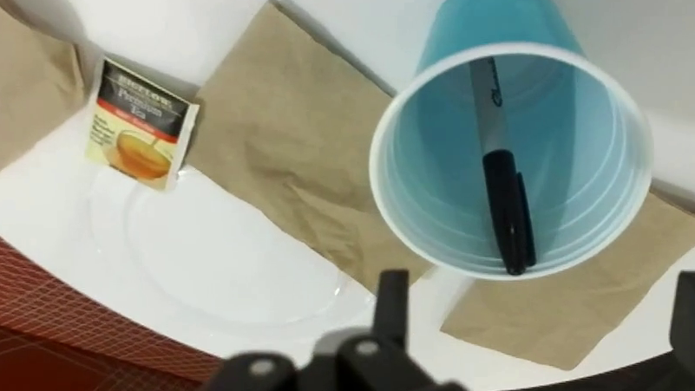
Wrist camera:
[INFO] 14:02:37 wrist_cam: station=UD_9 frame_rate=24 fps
Which would the camera see as farther away: the spot at x=359, y=257 or the spot at x=639, y=136?
Answer:
spot at x=359, y=257
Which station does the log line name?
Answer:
Station UD_9.
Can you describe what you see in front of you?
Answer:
I see a blue plastic cup with a black and grey marker inside it, along with a tea packet and some brown paper napkins. There is also a clear or white plate, and everything sits on a white surface. Parts of my dark gripper show at the bottom and right edges of the view.
Length of the straight line joining the tea packet @ x=140, y=122 and the marker @ x=504, y=196, in centimetres? Leave out the unit.
Answer:
20.4
For this image, determine the depth of the spot at x=18, y=58. Use centimetres. Leave out the unit.
Answer:
34.3
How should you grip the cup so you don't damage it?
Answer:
Gently, since its thin walls could crush.
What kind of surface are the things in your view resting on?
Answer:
They are resting on a white tabletop with a curved edge.
is the camera less than 10 cm away from the marker @ x=504, y=196
Answer:
no
